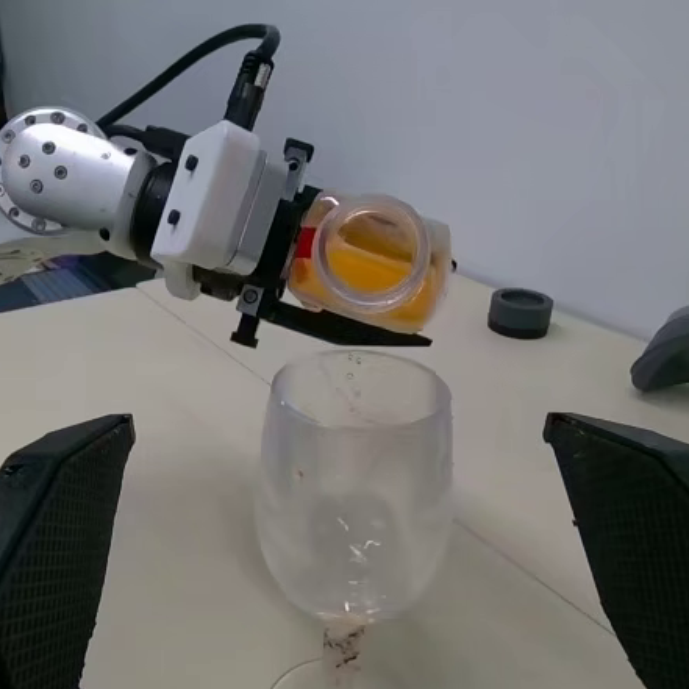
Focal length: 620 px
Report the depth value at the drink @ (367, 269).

about 22.7 centimetres

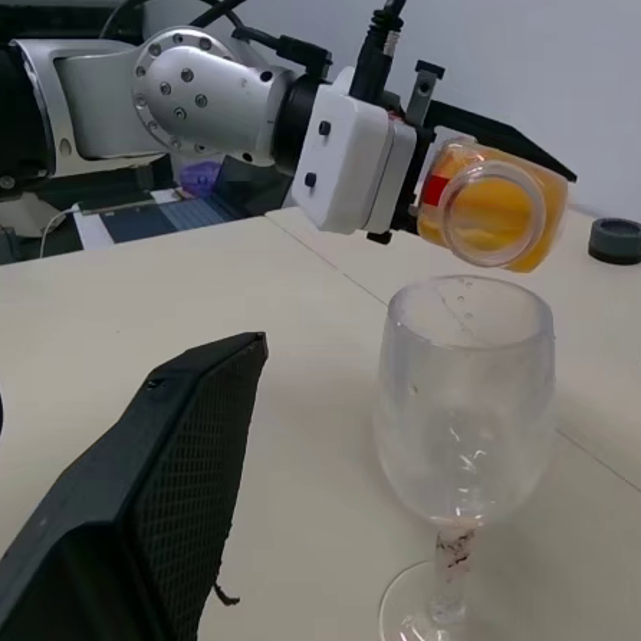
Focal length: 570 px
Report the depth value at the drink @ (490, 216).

about 22.0 centimetres

